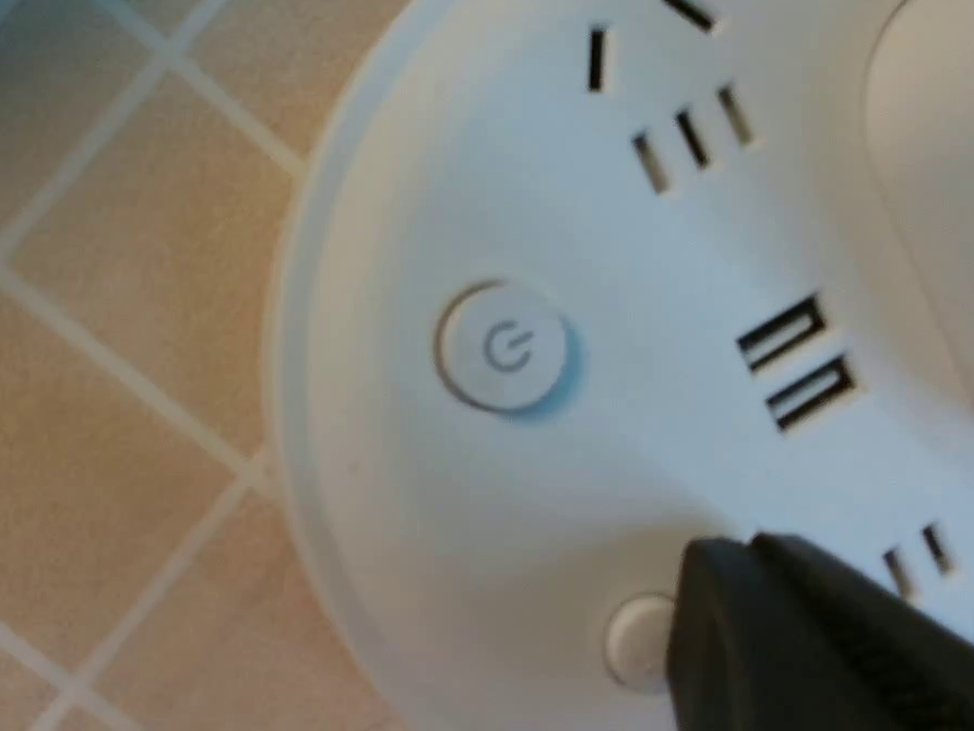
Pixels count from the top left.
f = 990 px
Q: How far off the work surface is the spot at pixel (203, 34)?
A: 0 inches
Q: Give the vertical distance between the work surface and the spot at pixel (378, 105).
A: 1 inch
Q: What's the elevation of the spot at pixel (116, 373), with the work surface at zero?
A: 0 inches
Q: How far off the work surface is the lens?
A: 6 inches
